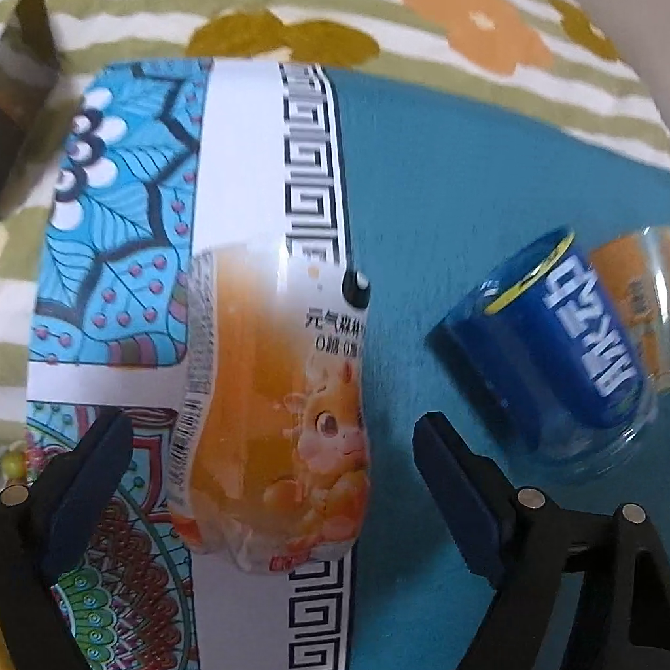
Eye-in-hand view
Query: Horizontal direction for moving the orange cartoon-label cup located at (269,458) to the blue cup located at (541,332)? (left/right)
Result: right
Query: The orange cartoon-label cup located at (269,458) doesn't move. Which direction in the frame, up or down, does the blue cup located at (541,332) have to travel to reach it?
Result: down
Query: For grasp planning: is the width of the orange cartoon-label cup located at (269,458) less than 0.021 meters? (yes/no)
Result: no
